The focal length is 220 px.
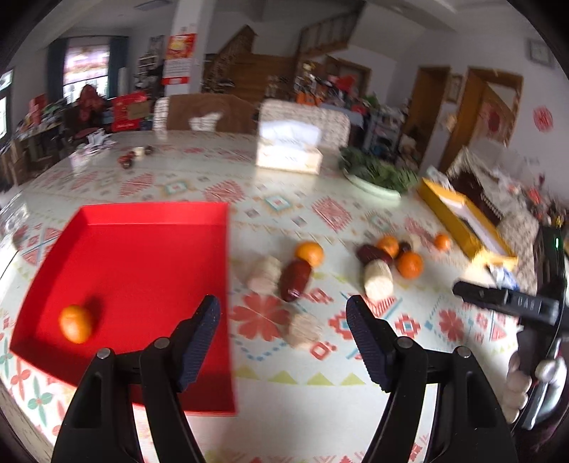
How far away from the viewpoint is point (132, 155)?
428 millimetres

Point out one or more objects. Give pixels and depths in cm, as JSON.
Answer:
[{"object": "red date", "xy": [295, 280], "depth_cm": 20.7}, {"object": "red tray", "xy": [143, 250], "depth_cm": 22.5}]

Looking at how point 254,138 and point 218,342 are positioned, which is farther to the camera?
point 254,138

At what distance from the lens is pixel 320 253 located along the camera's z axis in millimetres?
239

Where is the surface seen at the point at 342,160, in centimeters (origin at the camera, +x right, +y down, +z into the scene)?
(15.0, -20.4, 51.9)

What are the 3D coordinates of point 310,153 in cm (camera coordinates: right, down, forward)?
(5.9, -18.8, 44.9)

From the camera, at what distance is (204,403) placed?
0.12 meters

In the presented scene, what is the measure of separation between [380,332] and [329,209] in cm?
31.2

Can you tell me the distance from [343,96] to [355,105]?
1.229 ft

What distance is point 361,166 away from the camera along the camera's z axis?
1.541ft

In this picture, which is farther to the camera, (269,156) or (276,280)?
(269,156)

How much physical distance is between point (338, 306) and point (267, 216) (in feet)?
0.56

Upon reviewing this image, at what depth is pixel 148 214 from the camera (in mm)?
253

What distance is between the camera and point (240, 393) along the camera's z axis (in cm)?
13.8

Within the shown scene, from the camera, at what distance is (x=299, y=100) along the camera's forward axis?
221.0 centimetres

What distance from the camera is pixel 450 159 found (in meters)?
2.03

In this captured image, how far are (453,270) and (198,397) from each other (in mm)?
411

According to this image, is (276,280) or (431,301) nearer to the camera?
(276,280)
